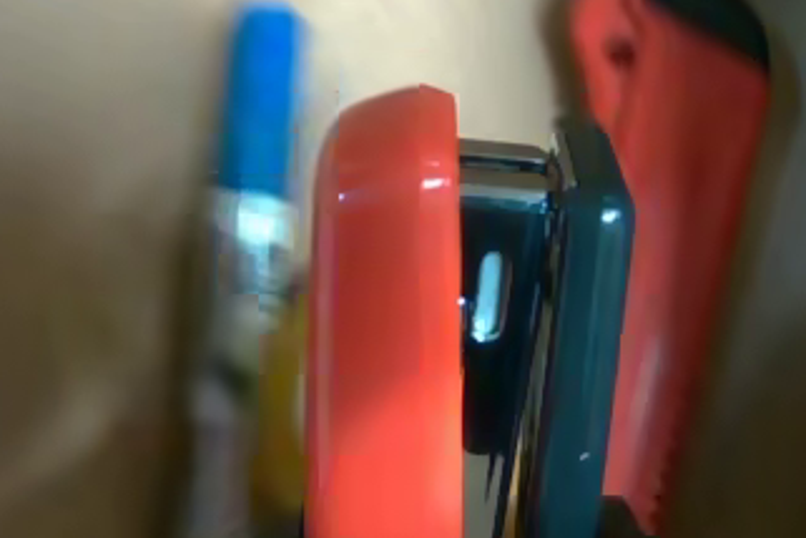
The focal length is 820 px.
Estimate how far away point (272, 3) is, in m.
0.172
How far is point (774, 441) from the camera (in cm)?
16.1
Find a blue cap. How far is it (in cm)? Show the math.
Location: (264, 51)
Endpoints: (250, 191), (273, 1)
Span in pixels = sqrt((273 - 250)^2 + (191 - 1)^2) = 191 px
Actual span: about 4.1 cm
Distance = focal length * actual span / span in pixels = 820 * 4.1 / 191 = 17.6 cm
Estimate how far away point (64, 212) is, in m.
0.134
